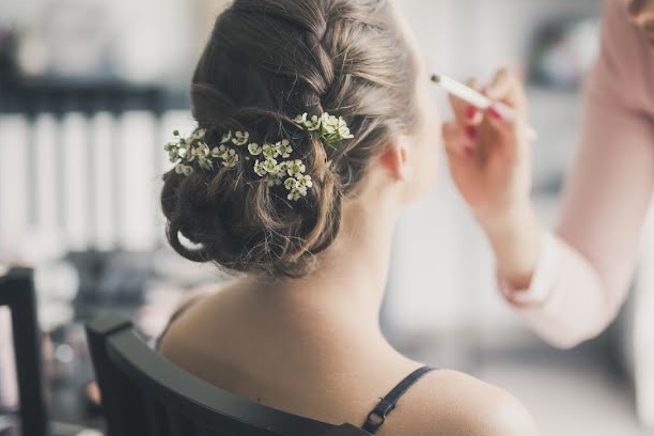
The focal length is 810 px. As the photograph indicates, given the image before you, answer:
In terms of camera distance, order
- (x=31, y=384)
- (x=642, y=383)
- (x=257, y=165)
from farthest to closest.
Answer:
(x=642, y=383) > (x=31, y=384) > (x=257, y=165)

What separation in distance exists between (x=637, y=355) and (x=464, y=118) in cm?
206

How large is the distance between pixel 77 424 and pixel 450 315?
2.59m

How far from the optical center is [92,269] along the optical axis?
6.42 feet

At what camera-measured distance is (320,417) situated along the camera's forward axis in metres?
0.77

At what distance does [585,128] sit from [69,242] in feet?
5.19

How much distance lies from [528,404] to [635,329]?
1.58ft

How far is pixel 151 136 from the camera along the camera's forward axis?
3572mm

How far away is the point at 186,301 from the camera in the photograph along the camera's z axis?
1020 mm

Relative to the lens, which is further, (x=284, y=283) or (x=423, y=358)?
(x=423, y=358)

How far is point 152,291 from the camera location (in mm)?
1771

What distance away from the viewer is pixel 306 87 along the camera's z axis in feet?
2.68

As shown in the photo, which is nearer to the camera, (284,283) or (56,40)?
(284,283)

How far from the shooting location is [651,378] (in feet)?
9.02

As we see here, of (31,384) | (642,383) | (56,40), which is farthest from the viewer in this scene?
(56,40)

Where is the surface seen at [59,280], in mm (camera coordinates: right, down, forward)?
(-549, 128, 1713)

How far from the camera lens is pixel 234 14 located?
2.81 feet

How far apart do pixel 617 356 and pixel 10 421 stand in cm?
269

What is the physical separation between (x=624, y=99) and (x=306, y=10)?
1.88 feet

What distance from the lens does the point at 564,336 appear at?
117 centimetres

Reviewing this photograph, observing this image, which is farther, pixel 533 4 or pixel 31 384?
pixel 533 4

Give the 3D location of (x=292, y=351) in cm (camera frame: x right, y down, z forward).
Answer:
(-3, 13, 82)

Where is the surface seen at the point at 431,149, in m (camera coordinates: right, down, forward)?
(0.13, -0.08, 0.98)
